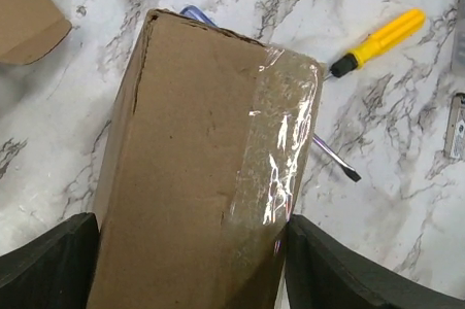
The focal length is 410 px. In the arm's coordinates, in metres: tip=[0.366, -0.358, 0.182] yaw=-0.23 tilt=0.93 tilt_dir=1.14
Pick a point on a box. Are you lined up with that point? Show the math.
Box: at (216, 110)
Where the gripper would land if it went straight down: (188, 223)
Gap right in the image ≈ 0.003 m
Gap up in the image ≈ 0.038 m
Image right, in the arm's axes = (cos(yaw), sin(yaw)) = (cos(-0.23), sin(-0.23)) = (0.974, -0.228)
Image up, in the arm's axes = (-sin(yaw), cos(yaw)) = (0.228, 0.974)
Move = gap right × image right + gap up × image up = 0.003 × (0.974, -0.228) + 0.038 × (0.228, 0.974) = (0.012, 0.036) m
Goal = tip + move = (0.366, -0.358) + (0.012, 0.036) = (0.378, -0.322) m
Distance to move = √(0.012² + 0.036²) = 0.038 m
Lined up (within 0.02 m)? 0.038 ≥ 0.02, so no
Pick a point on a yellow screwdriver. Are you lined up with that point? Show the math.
Yellow screwdriver: at (394, 33)
Where the gripper would land if it went straight down: (188, 223)
Gap right in the image ≈ 0.206 m
Gap up in the image ≈ 0.141 m
Image right, in the arm's axes = (cos(yaw), sin(yaw)) = (cos(-0.23), sin(-0.23)) = (0.974, -0.228)
Image up, in the arm's axes = (-sin(yaw), cos(yaw)) = (0.228, 0.974)
Move = gap right × image right + gap up × image up = 0.206 × (0.974, -0.228) + 0.141 × (0.228, 0.974) = (0.233, 0.090) m
Goal = tip + move = (0.366, -0.358) + (0.233, 0.090) = (0.599, -0.268) m
Distance to move = √(0.233² + 0.090²) = 0.250 m
Lined up (within 0.02 m)? 0.250 ≥ 0.02, so no
